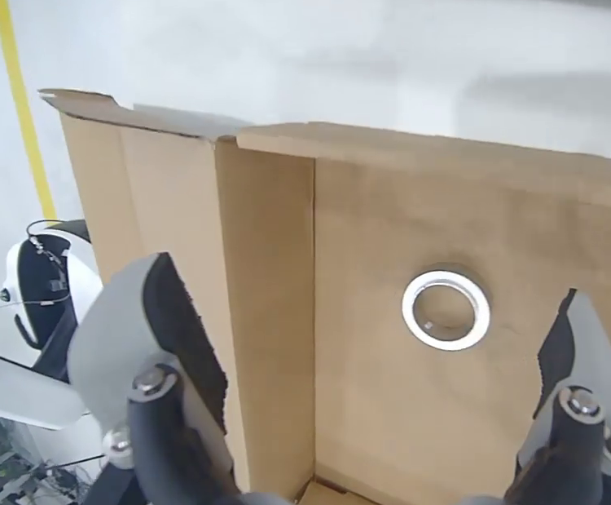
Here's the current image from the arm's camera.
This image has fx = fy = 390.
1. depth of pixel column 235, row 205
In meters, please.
0.204
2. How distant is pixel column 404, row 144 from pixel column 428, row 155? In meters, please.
0.021
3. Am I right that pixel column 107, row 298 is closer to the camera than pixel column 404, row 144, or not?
yes
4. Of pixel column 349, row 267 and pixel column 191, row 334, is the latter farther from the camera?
no
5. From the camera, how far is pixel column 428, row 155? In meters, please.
0.135
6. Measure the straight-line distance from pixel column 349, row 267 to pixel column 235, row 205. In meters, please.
0.081
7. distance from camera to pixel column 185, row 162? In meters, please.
0.202
